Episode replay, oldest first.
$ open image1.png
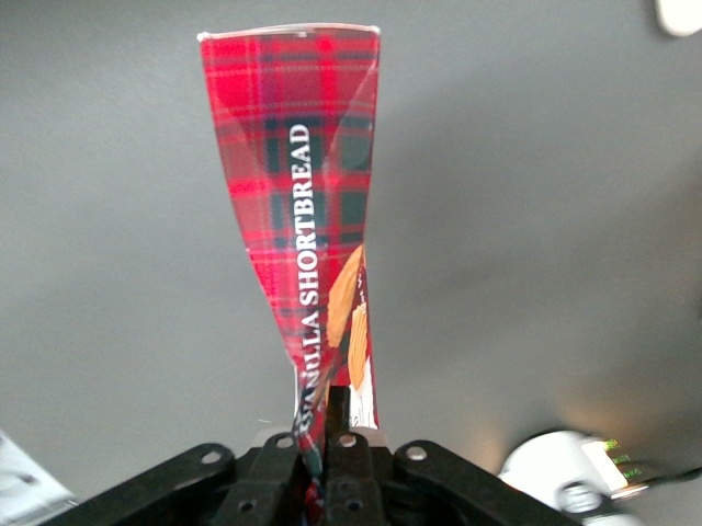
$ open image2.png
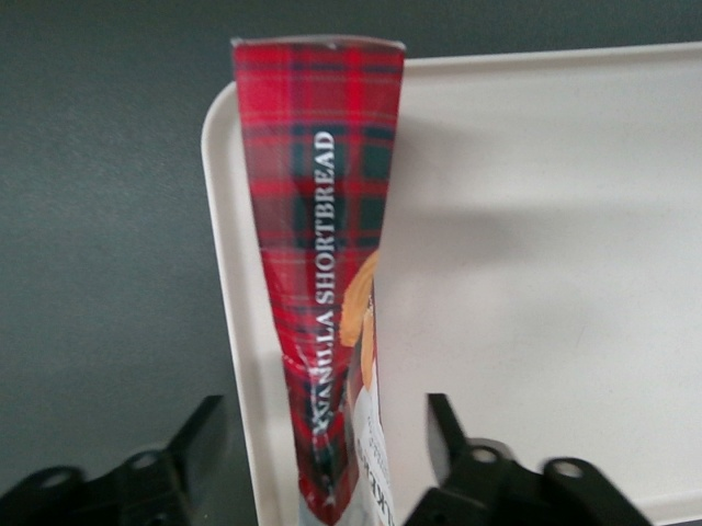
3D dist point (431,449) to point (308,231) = 82 mm
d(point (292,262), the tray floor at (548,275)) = 170 mm
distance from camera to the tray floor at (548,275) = 226 mm
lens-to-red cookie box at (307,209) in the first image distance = 101 mm
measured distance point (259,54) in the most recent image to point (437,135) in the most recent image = 131 mm
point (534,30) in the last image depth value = 203 mm
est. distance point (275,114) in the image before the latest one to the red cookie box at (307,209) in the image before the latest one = 23 mm
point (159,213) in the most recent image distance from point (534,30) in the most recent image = 199 mm
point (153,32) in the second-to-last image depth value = 418 mm
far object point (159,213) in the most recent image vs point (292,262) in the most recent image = Point (159,213) in the most recent image
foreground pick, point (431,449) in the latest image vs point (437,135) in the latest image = Point (431,449) in the latest image
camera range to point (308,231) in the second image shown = 103 mm
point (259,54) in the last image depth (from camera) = 92 mm
